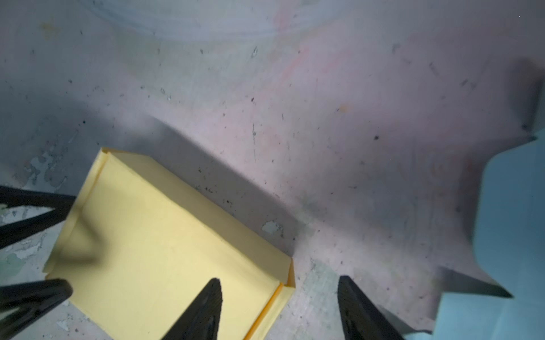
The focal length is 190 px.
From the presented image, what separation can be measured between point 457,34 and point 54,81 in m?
0.35

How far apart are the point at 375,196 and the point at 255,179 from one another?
95 mm

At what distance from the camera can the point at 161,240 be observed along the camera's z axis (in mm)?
127

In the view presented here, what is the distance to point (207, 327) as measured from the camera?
7.6 centimetres

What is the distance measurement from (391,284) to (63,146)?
321 mm

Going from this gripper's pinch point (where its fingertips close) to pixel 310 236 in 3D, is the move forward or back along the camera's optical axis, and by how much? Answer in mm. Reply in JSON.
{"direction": "forward", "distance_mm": 61}

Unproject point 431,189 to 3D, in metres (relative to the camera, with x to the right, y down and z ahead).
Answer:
(0.114, 0.007, 0.142)

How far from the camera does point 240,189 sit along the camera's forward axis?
0.16 metres

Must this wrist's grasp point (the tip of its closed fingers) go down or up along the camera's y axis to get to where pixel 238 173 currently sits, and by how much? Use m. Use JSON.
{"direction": "up", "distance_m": 0.054}

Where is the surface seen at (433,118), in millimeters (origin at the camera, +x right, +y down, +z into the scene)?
(115, -42, 141)

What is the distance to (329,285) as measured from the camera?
0.504 feet

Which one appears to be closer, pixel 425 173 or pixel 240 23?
pixel 425 173

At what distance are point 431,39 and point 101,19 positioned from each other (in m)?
0.29

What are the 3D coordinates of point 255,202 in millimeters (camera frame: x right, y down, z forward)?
(-18, 19, 162)

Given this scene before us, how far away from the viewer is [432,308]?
14.2 cm

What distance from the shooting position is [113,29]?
0.18 m

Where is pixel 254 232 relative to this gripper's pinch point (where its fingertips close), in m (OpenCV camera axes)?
(-0.018, -0.007, 0.068)

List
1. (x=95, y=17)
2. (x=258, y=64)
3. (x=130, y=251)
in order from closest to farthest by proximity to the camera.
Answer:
(x=130, y=251) → (x=258, y=64) → (x=95, y=17)

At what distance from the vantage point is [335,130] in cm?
15.2

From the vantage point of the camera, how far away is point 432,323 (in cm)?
14.3

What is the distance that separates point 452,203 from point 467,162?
30 millimetres

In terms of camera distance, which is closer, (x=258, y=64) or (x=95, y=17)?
(x=258, y=64)

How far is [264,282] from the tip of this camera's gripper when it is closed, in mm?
26

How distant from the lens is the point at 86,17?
18.6 cm

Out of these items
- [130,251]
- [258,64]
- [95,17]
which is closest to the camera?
[130,251]

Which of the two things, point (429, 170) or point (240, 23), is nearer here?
point (429, 170)

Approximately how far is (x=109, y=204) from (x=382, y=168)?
19.8cm
